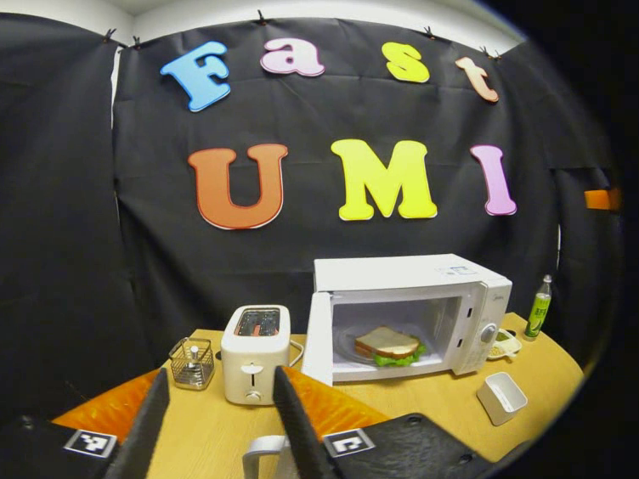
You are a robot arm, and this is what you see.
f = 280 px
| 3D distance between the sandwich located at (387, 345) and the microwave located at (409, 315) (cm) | 16.4 |
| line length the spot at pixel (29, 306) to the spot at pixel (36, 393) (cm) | 29.1 |
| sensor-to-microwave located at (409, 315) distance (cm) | 64.0 |
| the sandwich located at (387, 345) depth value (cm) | 50.3 |
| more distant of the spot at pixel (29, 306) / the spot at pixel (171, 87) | spot at pixel (171, 87) |
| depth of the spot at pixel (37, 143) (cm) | 34.9 |
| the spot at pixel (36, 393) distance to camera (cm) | 28.4 |
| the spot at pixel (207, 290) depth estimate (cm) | 73.7 |
